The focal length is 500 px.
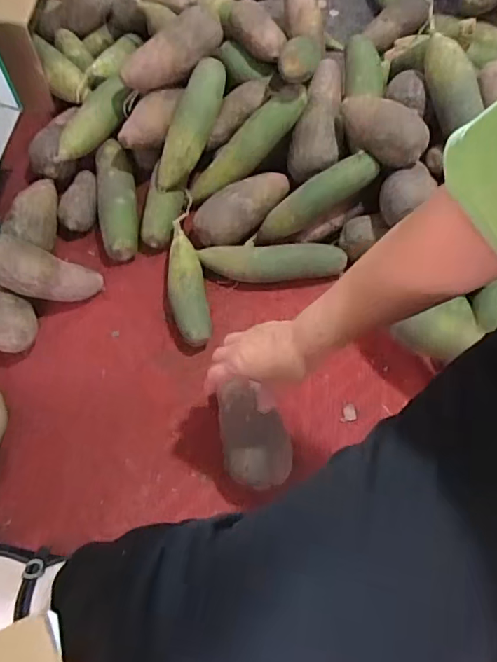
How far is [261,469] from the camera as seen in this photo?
56.7cm

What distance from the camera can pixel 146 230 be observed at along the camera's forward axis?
0.737 meters

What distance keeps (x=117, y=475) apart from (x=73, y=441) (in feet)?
0.254

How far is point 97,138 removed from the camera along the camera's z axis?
768 millimetres

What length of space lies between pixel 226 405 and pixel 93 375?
208 millimetres

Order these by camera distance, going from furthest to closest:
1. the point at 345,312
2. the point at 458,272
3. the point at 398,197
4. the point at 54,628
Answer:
the point at 398,197, the point at 345,312, the point at 458,272, the point at 54,628

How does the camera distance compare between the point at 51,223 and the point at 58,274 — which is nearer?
the point at 58,274

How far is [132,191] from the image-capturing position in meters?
0.779

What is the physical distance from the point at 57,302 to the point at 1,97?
0.953 ft

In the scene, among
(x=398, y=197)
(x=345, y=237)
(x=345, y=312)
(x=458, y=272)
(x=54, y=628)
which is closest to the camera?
(x=54, y=628)

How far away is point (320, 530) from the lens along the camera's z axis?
0.249 metres

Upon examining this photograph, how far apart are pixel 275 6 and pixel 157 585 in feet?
3.585

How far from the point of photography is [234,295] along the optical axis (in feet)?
2.450

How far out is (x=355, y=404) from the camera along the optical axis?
0.682 meters

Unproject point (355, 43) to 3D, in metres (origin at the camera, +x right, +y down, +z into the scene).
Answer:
(0.162, -0.436, 0.748)

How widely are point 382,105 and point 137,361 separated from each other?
497 mm

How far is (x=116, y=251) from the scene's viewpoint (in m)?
0.737

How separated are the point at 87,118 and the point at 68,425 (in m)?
0.461

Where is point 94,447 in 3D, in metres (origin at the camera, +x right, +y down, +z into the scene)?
(-0.204, 0.154, 0.665)

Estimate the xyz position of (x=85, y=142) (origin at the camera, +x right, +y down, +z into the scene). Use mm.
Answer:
(-251, -291, 759)

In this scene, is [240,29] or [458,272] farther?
[240,29]

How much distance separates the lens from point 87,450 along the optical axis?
66.2 centimetres

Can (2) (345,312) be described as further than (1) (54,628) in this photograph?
Yes
